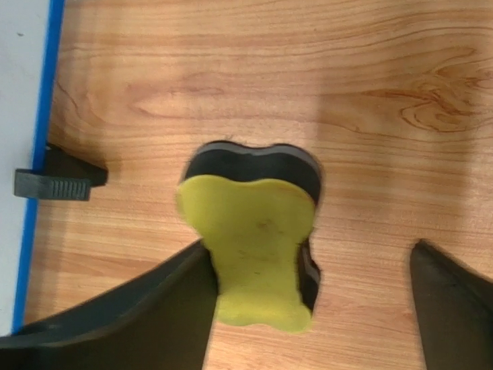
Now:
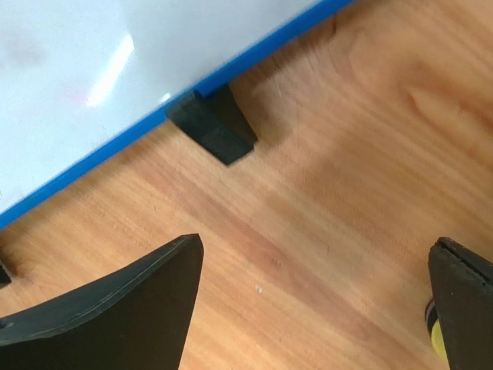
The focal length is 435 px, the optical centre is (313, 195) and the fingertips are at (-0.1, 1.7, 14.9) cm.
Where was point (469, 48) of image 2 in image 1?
[147, 54]
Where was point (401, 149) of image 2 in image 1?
[164, 145]
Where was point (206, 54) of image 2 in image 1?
[18, 150]
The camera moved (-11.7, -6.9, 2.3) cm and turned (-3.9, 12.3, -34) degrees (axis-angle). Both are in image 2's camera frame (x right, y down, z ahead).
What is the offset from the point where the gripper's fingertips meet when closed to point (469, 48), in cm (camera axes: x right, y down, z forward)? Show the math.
In image 1: (147, 54)
Lens distortion: small
Without the rotation = (147, 54) rotated by (3.9, -12.3, 34) degrees = (163, -99)
Parallax in x = 163 − 469 = -306 px
Pixels from centre = 163 − 313 = -150 px
Depth = (focal length × move right − pixels from centre × move ahead) ÷ parallax = (435 × (-11.7) − (-150) × 2.3) ÷ (-306) = (-5089.5 − (-345)) ÷ (-306) = -4744.5 ÷ (-306) = 15.5 cm
Right of the camera = (x − centre x) × depth ÷ focal length = (469 − 313) × 15.5 ÷ 435 = 5.6 cm
Down from the camera = (y − centre y) × depth ÷ focal length = (48 − 195) × 15.5 ÷ 435 = -5.2 cm
Offset = (right, down, depth) − fingertips = (5.6, -5.2, 15.5) − (-0.1, 1.7, 14.9) = (5.7, -6.9, 0.6) cm
Between the fingers? no
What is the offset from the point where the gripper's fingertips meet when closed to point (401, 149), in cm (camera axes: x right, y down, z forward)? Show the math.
In image 1: (164, 145)
Lens distortion: small
Without the rotation = (164, 145) rotated by (3.9, -12.3, 34) degrees = (123, -2)
Parallax in x = 123 − 401 = -278 px
Pixels from centre = 123 − 313 = -190 px
Depth = (focal length × move right − pixels from centre × move ahead) ÷ parallax = (435 × (-11.7) − (-190) × 2.3) ÷ (-278) = (-5089.5 − (-437)) ÷ (-278) = -4652.5 ÷ (-278) = 16.7 cm
Right of the camera = (x − centre x) × depth ÷ focal length = (401 − 313) × 16.7 ÷ 435 = 3.4 cm
Down from the camera = (y − centre y) × depth ÷ focal length = (149 − 195) × 16.7 ÷ 435 = -1.8 cm
Offset = (right, down, depth) − fingertips = (3.4, -1.8, 16.7) − (-0.1, 1.7, 14.9) = (3.5, -3.5, 1.8) cm
Between the fingers? no
